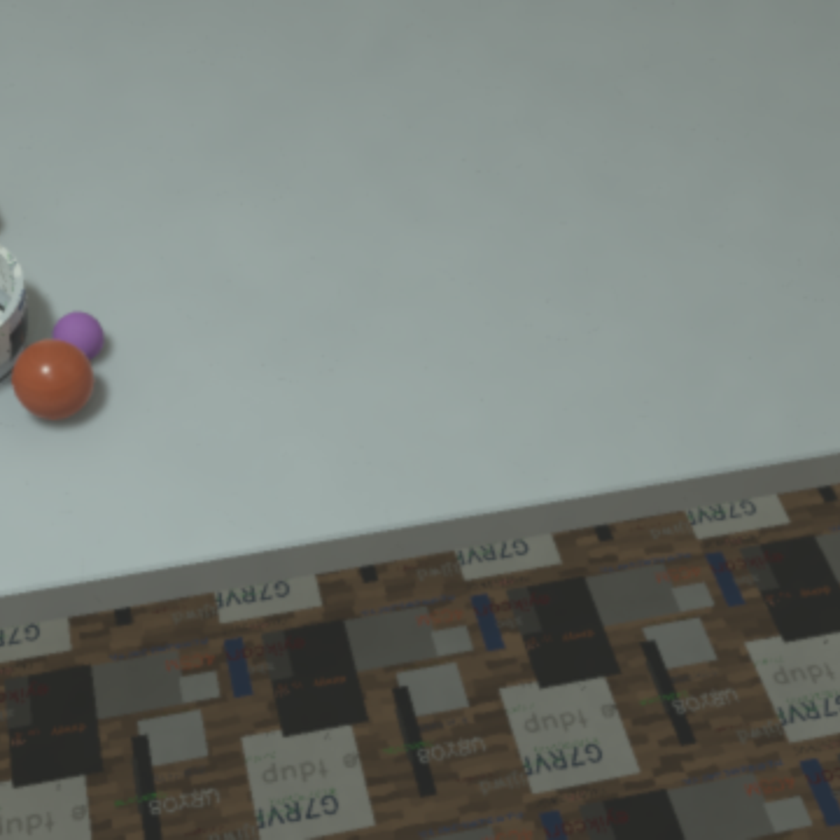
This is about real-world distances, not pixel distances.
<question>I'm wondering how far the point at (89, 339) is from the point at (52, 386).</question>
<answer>0.051 meters</answer>
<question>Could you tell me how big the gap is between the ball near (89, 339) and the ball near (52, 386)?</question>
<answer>0.006 meters</answer>
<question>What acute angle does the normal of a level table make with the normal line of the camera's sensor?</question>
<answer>43°</answer>
